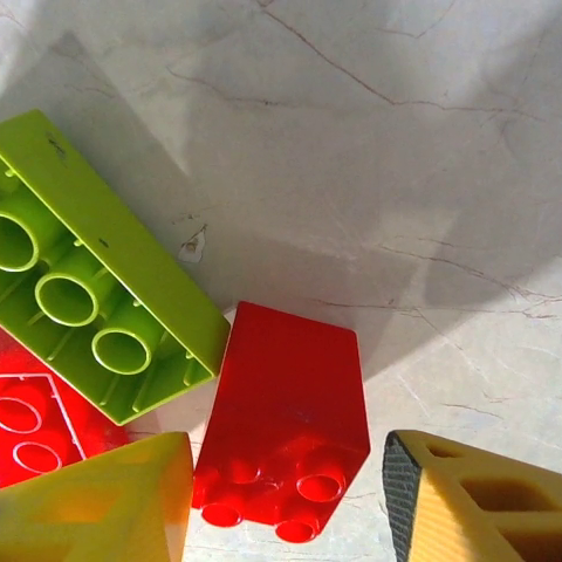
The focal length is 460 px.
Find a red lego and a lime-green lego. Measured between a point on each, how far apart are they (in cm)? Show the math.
Red lego: at (285, 392), depth ~ 9.2 cm
Lime-green lego: at (64, 264), depth ~ 9.2 cm
Offset in the image plane ~ 5.1 cm
Depth offset = 9.2 - 9.2 = 0.0 cm
Straight-line distance = sqrt(offset in the image plane**2 + depth offset**2) = sqrt(5.1**2 + 0.0**2) = 5.1 cm
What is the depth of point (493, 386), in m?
0.128
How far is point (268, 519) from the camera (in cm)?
9.2
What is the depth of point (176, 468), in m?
0.080
